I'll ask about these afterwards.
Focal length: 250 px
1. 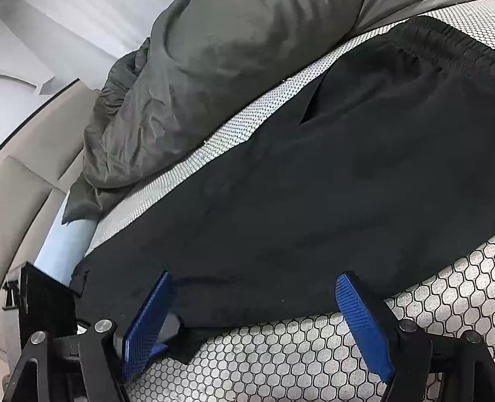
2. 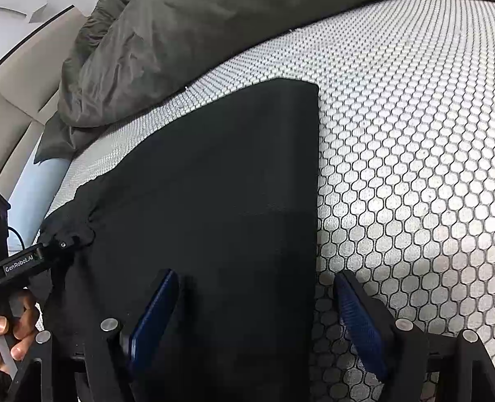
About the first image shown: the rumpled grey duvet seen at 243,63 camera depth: 41.3cm
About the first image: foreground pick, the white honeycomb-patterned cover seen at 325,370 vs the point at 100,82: The white honeycomb-patterned cover seen at 325,370
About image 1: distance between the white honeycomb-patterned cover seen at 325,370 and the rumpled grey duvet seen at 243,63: 46.5cm
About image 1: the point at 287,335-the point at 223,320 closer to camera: The point at 287,335
